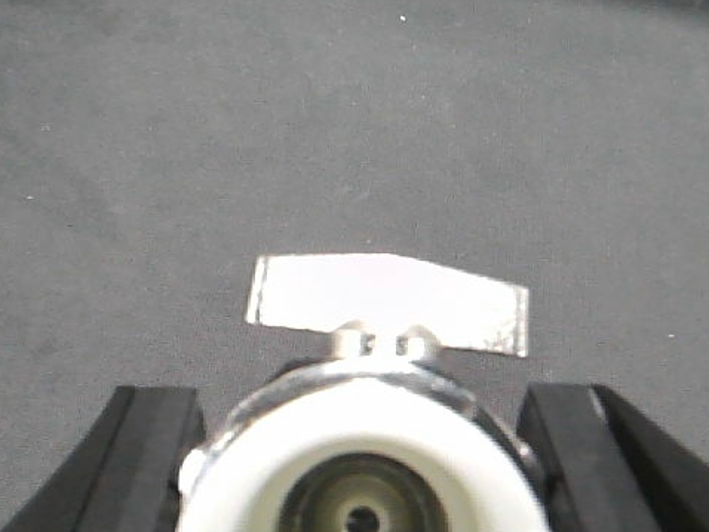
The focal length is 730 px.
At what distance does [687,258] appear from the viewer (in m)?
0.593

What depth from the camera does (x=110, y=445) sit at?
100mm

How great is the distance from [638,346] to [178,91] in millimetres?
436

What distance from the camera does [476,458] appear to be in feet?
0.309

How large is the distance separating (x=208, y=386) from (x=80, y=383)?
8.2 centimetres

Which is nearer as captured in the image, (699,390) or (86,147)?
(699,390)

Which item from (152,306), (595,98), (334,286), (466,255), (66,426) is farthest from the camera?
(595,98)

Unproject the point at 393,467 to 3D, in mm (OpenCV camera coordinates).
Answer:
(6, 28, 105)

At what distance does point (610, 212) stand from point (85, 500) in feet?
1.909

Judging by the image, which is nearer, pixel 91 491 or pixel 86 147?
pixel 91 491

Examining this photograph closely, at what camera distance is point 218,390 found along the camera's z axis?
495mm

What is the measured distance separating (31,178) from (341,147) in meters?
0.250

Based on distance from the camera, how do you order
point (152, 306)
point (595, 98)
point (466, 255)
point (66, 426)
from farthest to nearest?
point (595, 98), point (466, 255), point (152, 306), point (66, 426)

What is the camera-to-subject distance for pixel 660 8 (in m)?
0.775

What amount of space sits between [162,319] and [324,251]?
0.130 metres

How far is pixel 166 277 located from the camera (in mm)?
541

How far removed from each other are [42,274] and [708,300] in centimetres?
50.0

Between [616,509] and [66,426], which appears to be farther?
[66,426]

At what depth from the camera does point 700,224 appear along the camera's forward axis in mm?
615

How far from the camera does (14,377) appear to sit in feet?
1.598

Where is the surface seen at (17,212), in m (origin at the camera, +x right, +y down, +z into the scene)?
(-0.256, -0.041, 0.562)

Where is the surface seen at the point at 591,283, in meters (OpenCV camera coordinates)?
(0.183, 0.014, 0.571)

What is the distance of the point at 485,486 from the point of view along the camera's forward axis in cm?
9.2
